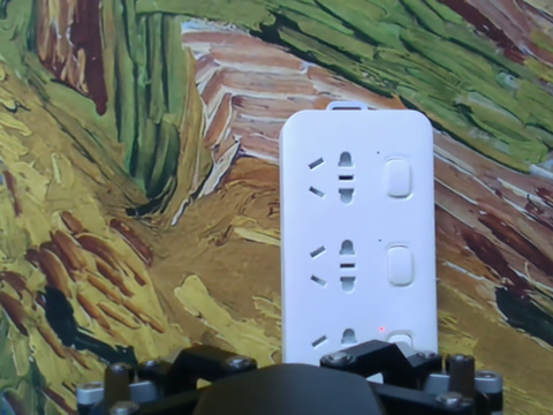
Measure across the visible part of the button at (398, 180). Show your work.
Physical size ≈ 1.9 cm
Edges: (398, 157), (398, 197)
Apparent size = 197 - 157 = 40 px
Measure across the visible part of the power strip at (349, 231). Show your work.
Physical size ≈ 7.3 cm
Edges: (281, 233), (434, 230)
Apparent size = √((434 - 281)² + (233 - 230)²) = 153 px
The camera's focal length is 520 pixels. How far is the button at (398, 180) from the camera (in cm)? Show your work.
Distance = focal length · physical size / apparent size = 520 · 1.9 / 40 = 24.7 cm
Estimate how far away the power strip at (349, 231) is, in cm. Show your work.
Distance = focal length · physical size / apparent size = 520 · 7.3 / 153 = 24.8 cm
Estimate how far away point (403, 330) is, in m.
0.245
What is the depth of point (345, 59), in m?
0.273
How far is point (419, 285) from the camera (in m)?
0.246
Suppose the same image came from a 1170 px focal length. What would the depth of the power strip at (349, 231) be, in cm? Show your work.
Distance = focal length · physical size / apparent size = 1170 · 7.3 / 153 = 55.8 cm
